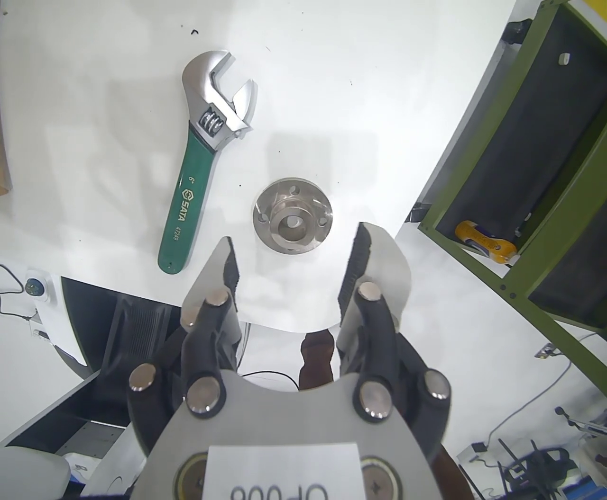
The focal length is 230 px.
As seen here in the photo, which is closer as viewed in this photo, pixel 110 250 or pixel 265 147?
pixel 265 147

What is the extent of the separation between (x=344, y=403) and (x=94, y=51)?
0.679 ft

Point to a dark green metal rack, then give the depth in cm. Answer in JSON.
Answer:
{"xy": [522, 165], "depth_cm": 61.6}

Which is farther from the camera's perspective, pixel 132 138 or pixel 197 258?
pixel 197 258

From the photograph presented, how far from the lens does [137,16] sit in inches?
4.35

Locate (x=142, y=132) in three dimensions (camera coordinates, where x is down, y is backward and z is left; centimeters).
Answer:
(-7.1, -13.9, 9.6)

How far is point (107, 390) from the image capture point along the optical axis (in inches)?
22.68

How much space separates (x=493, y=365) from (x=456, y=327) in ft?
1.578

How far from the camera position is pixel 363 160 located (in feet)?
0.479

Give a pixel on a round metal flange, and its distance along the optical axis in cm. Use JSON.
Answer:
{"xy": [292, 215], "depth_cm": 15.3}

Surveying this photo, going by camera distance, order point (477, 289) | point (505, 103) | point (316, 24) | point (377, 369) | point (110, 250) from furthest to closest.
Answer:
point (477, 289)
point (505, 103)
point (110, 250)
point (316, 24)
point (377, 369)

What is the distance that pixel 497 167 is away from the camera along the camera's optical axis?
616 mm

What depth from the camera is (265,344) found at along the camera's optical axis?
1.064 metres

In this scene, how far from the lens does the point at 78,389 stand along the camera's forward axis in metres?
0.529

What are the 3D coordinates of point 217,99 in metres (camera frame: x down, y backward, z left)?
(-0.081, -0.123, 0.043)

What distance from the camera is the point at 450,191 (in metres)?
0.643

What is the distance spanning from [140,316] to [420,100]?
29.75 inches

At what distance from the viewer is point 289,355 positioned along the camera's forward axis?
3.606 feet

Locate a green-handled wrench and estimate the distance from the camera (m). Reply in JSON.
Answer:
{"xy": [194, 190], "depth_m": 0.148}

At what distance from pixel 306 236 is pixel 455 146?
2.727ft
